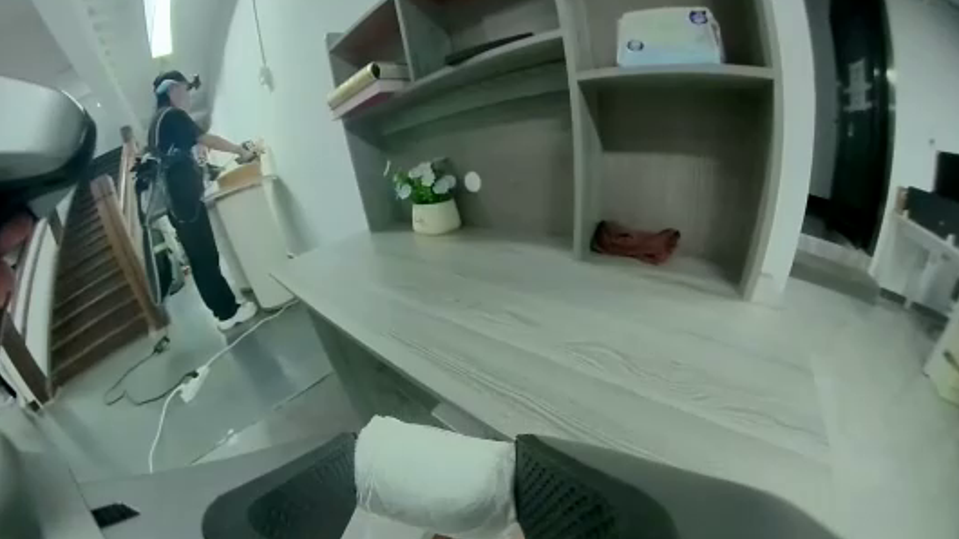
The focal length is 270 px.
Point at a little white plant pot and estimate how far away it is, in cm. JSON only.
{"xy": [435, 219], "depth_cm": 62.6}
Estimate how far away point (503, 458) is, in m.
0.092
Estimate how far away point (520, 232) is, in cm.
55.2
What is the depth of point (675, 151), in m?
0.306
